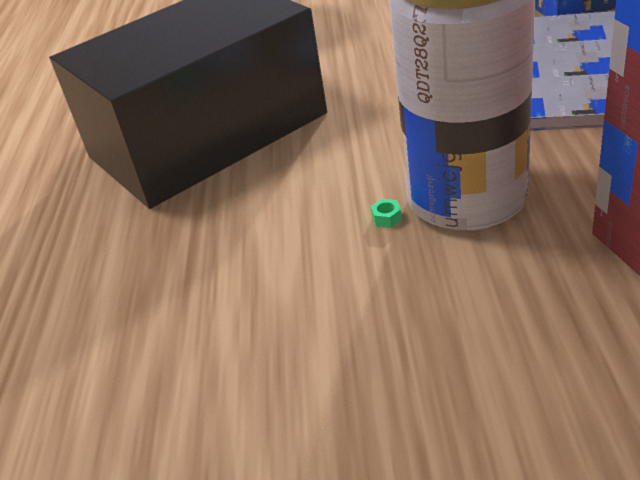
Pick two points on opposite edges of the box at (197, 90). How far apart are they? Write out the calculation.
True size ≈ 17.6 cm
Endpoints: (82, 139), (316, 41)
Size in the image = √((316 − 82)² + (139 − 41)²) = 254 px
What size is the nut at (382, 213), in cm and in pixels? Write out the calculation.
True size ≈ 1.7 cm
Endpoints: (371, 213), (400, 213)
Size in the image = 400 − 371 = 29 px
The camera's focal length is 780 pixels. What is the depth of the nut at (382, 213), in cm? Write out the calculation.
Depth = focal length × true size ÷ size in the image = 780 × 1.7 ÷ 29 = 45.7 cm
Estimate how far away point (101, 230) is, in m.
0.493
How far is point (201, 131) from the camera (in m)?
0.501
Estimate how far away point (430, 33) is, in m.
0.364
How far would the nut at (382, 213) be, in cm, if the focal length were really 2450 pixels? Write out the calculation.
Depth = focal length × true size ÷ size in the image = 2450 × 1.7 ÷ 29 = 143.6 cm
